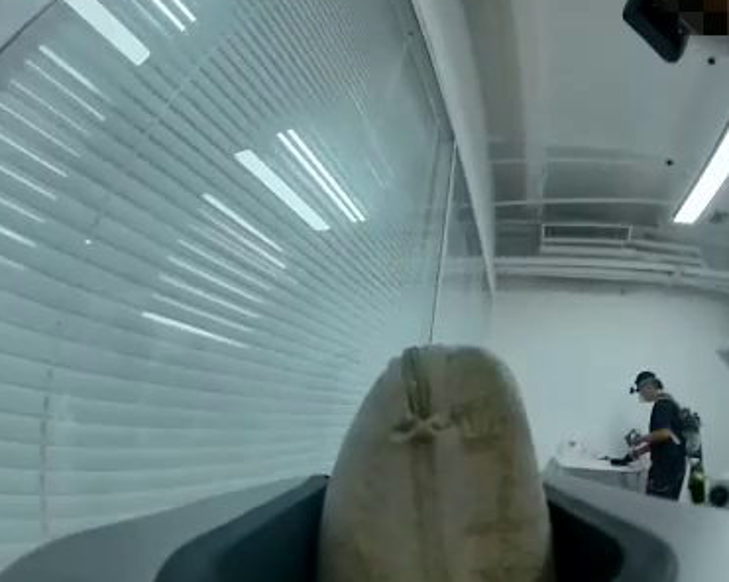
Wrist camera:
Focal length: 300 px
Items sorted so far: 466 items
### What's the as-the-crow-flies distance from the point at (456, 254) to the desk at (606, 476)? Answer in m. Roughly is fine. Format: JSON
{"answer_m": 2.9}

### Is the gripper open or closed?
It's hard to tell, because the gripper's jaws can't be seen clearly in this view.

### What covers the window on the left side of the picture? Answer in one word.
Blinds

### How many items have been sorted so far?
So far, 466 items have been sorted.

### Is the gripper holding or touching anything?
It isn't clear whether the gripper is holding anything, but a worn, beige rounded thing sits in front of the camera.

